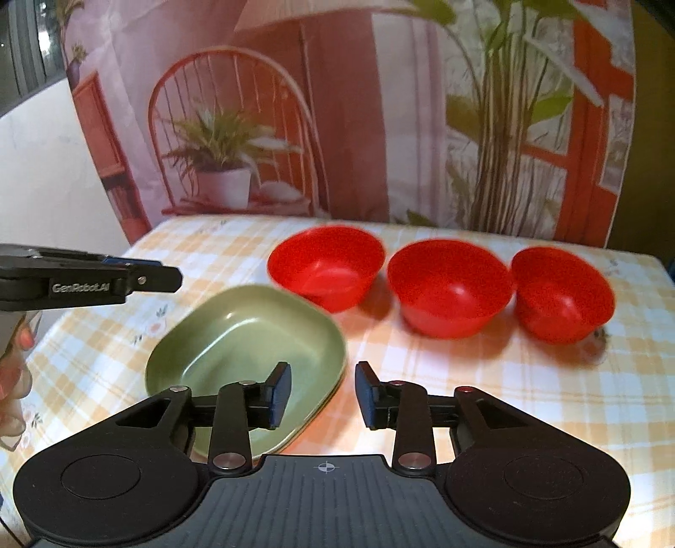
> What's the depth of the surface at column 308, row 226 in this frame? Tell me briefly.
That's 19.2 in.
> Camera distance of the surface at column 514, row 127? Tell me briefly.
Looks like 13.7 in.
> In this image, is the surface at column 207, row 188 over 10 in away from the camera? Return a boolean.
true
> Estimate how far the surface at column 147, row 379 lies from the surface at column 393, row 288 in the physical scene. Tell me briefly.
Somewhere around 9.4 in.
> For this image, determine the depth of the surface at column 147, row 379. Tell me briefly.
About 9.4 in.
